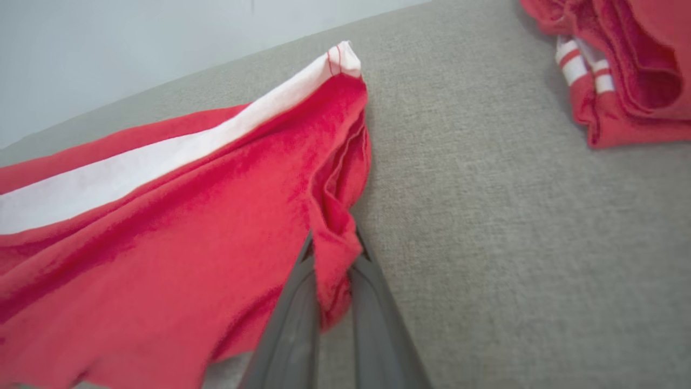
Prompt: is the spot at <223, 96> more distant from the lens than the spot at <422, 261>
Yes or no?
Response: Yes

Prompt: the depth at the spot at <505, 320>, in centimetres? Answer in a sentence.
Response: The distance from the camera to the spot at <505, 320> is 9.3cm.

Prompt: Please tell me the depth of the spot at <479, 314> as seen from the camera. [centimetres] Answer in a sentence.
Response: The camera sees the spot at <479, 314> at a depth of 9.6cm.

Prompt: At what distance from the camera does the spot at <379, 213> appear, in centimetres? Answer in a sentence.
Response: The camera is separated from the spot at <379, 213> by 12.7cm.

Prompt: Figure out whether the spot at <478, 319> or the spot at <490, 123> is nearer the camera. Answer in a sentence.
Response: In the comparison between the spot at <490, 123> and the spot at <478, 319>, the closer to the camera is the spot at <478, 319>.

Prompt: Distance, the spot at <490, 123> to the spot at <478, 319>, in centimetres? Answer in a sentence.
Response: The estimated distance from the spot at <478, 319> to the spot at <490, 123> is 9.7cm.

